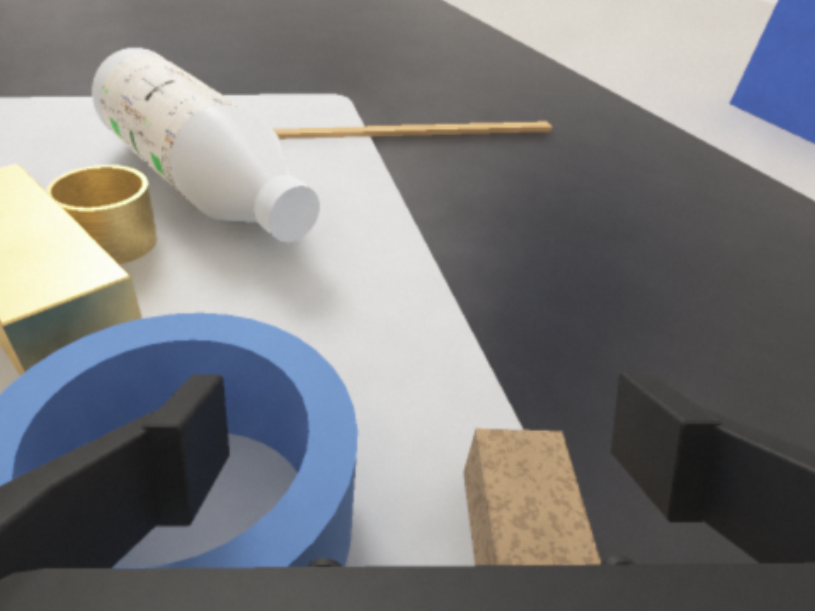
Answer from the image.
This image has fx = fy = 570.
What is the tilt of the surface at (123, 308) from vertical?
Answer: 0 deg
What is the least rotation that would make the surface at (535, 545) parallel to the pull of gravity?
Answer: 90 deg
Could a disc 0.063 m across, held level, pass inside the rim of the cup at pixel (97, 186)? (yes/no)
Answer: no
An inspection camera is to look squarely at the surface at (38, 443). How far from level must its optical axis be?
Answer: 0 deg
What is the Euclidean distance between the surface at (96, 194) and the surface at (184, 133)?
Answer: 0.060 m
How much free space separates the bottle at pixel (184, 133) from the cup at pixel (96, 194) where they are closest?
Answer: 0.015 m
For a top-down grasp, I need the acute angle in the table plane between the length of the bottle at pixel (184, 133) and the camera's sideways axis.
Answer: 47 deg
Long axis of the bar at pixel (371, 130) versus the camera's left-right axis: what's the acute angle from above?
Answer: 16 deg
